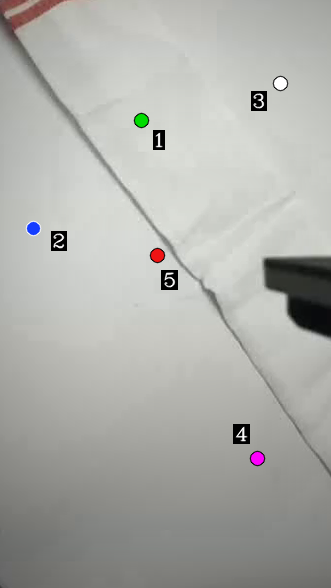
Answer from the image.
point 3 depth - 660 mm.
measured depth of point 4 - 593 mm.
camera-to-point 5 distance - 577 mm.
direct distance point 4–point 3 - 336 mm.
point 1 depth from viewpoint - 585 mm.
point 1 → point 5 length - 113 mm.
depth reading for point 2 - 536 mm.
